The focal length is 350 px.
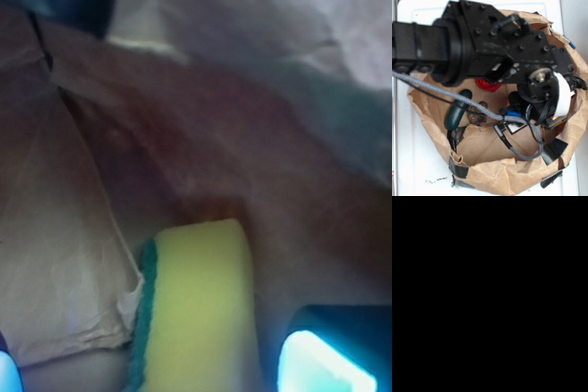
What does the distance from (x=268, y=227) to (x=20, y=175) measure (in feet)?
0.277

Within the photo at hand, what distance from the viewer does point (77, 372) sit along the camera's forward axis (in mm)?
97

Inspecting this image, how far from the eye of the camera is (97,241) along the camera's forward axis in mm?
111

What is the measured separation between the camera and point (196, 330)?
8.4 centimetres

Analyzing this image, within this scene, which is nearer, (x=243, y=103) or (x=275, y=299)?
(x=243, y=103)

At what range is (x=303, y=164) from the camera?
8.8 cm

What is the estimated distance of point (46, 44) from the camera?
98mm

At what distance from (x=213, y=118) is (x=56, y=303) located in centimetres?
7.2

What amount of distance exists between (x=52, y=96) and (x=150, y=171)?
0.048 meters

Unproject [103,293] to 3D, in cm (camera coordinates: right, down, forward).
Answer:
(-2.9, 3.1, 10.4)

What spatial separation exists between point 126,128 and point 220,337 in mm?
77

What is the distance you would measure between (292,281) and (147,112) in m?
0.068

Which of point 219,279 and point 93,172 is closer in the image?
point 219,279

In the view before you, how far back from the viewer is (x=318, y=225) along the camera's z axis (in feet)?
0.316

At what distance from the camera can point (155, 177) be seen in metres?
0.123

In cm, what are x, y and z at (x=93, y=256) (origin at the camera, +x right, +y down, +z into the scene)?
(-3.3, 1.9, 10.9)

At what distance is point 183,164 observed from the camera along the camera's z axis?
11.6cm

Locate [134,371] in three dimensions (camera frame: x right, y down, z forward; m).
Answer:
(-0.014, 0.043, 0.080)

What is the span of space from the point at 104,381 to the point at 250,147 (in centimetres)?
8.0

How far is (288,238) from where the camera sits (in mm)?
104

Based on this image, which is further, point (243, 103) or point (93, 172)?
point (93, 172)
